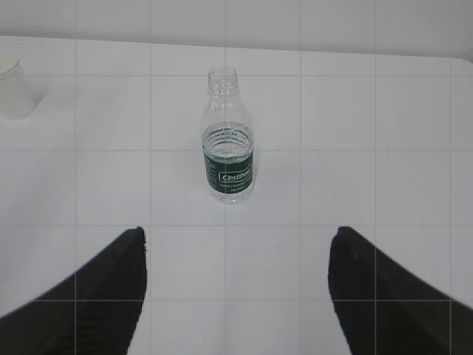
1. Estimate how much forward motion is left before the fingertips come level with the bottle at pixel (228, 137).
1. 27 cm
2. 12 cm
1
